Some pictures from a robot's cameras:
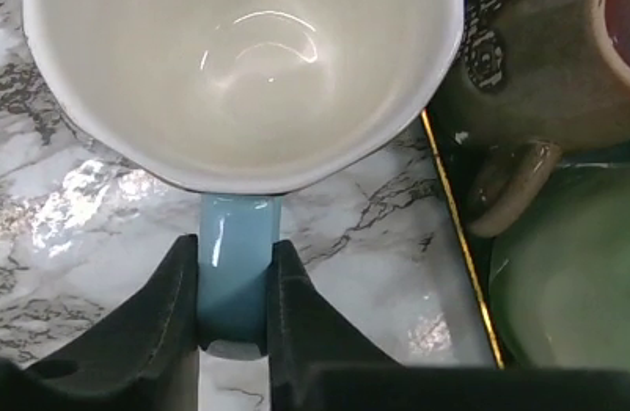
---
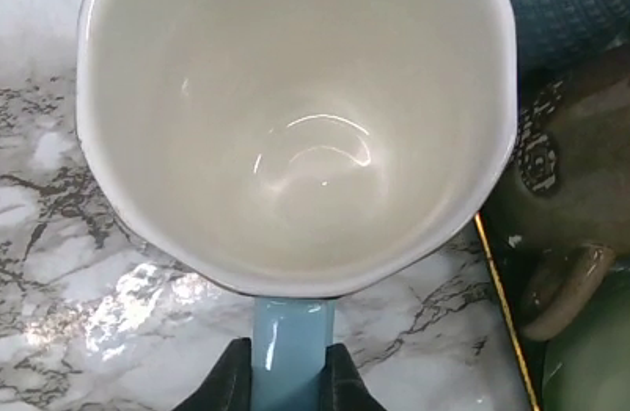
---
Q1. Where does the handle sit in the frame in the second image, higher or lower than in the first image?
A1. Lower.

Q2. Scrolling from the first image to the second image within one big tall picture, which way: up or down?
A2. Up.

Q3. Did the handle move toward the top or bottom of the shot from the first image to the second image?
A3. Bottom.

